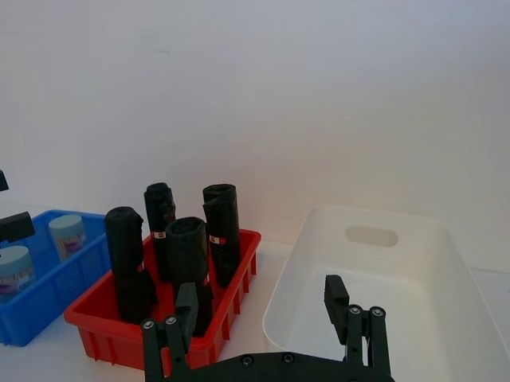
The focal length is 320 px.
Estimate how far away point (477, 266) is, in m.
0.530
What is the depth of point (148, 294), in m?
0.417
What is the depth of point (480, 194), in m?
0.486
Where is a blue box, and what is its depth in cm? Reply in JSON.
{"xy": [59, 284], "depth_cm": 42.9}
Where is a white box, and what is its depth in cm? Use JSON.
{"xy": [399, 263], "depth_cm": 48.4}
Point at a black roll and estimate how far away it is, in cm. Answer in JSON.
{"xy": [135, 290], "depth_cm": 39.3}
